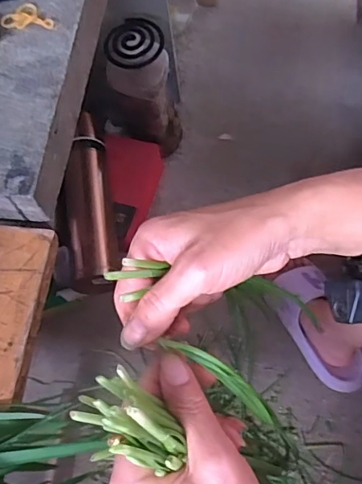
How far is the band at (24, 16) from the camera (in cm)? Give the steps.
Endpoints: (0, 21), (55, 22)
True size ≈ 4.2 cm
Apparent size = sqrt((55 - 0)^2 + (22 - 21)^2) = 55 px
Focal length ≈ 470 px
Distance from the camera = focal length * true size / apparent size = 470 * 4.2 / 55 = 35.9 cm
